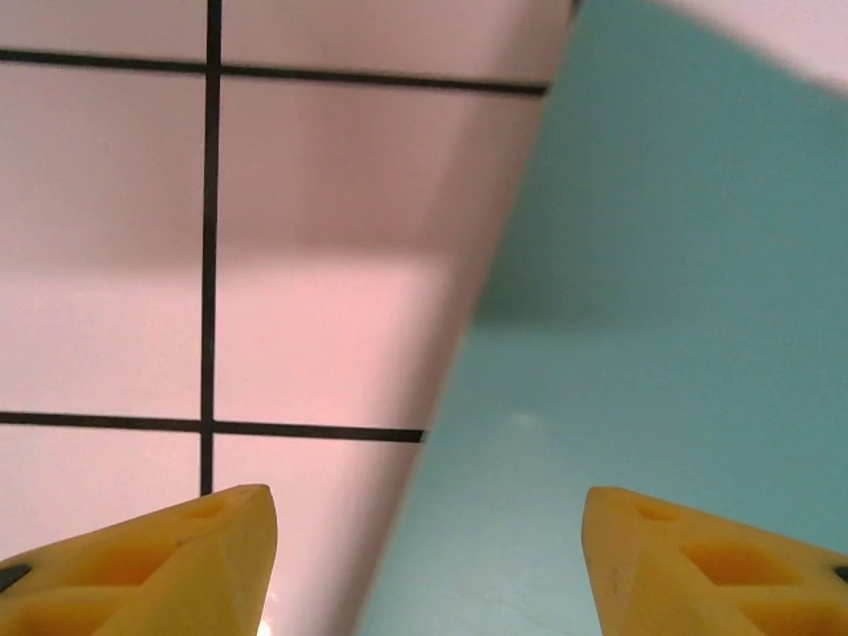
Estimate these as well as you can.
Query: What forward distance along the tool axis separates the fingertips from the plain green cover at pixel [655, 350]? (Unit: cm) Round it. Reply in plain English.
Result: Along the tool axis, the plain green cover at pixel [655, 350] sits beyond the tool tip by 6cm.
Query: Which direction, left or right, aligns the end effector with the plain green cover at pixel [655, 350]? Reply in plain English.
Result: To grasp the plain green cover at pixel [655, 350], the jaws have to slide right.
